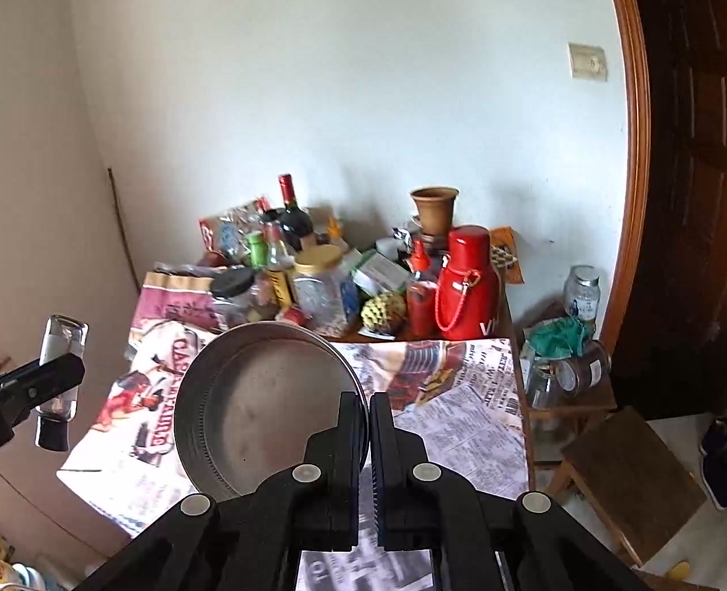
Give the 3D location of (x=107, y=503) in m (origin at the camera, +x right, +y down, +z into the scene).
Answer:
(-0.410, 0.325, 0.374)

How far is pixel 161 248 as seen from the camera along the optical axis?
3.469 feet

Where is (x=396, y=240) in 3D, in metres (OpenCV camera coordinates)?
(0.078, -0.129, 0.819)

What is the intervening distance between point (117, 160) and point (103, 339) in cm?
61.3

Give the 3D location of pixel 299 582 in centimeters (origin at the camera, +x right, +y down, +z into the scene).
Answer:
(-6.9, 31.0, 28.2)

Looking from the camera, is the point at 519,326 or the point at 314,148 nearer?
the point at 314,148

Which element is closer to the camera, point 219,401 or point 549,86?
point 219,401

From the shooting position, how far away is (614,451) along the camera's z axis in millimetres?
585

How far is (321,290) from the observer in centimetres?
63.3

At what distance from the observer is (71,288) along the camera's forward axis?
830 millimetres

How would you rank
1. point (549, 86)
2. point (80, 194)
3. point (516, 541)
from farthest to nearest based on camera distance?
point (80, 194), point (549, 86), point (516, 541)

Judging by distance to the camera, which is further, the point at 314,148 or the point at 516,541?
the point at 314,148

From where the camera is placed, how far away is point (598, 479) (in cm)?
54.6

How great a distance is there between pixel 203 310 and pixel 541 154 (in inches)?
33.25

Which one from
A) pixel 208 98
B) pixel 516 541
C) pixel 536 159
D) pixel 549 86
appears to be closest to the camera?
pixel 516 541

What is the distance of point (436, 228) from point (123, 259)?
1.09 meters

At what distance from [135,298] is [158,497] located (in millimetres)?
942

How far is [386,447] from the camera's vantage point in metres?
0.09

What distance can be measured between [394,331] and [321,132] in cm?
50.4

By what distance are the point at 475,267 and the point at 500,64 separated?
0.49 m

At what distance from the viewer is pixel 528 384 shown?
2.646ft

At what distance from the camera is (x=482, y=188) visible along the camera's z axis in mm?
771

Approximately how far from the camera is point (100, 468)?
0.43m
